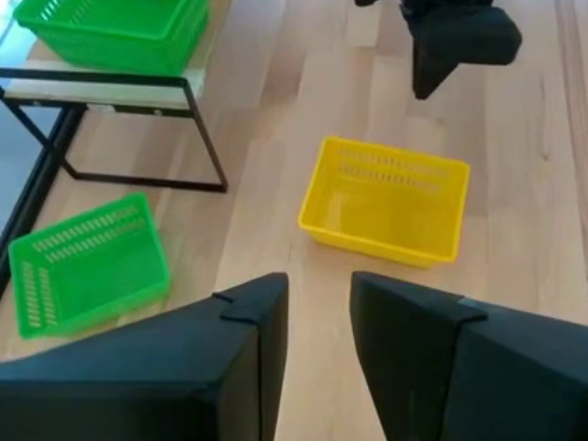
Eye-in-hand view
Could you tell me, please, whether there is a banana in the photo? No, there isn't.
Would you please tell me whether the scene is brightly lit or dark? Fairly brightly lit.
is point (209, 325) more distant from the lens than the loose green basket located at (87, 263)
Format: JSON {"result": false}
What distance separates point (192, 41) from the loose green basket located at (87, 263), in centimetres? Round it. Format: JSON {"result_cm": 28}
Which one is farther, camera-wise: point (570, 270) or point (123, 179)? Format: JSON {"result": "point (123, 179)"}
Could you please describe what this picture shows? Plastic baskets, one yellow and two green, are on and around a light wooden surface with a small black-framed stand, while dark gripper fingers reach in from the bottom edge.
